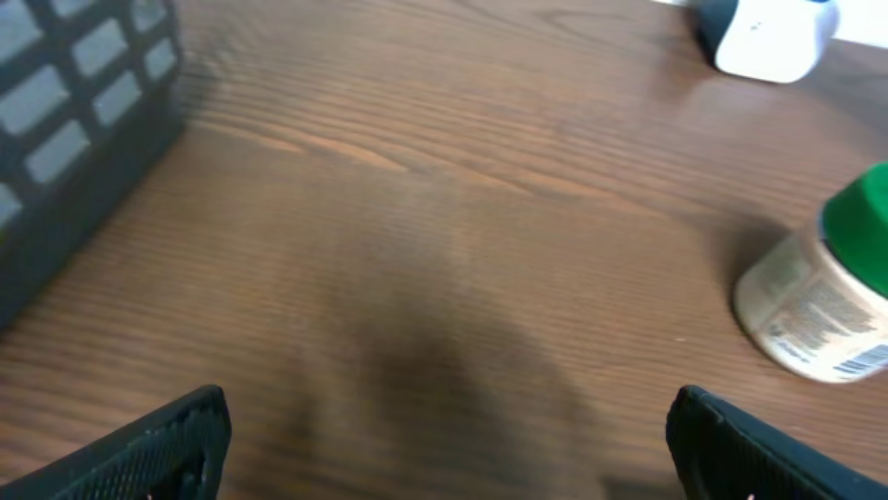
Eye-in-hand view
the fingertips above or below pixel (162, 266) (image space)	Below.
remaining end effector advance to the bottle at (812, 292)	9.0 centimeters.
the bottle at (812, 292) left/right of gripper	Right.
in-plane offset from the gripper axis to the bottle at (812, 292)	Right 15.4 centimeters, down 2.7 centimeters.
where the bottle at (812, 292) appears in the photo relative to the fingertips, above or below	Above.
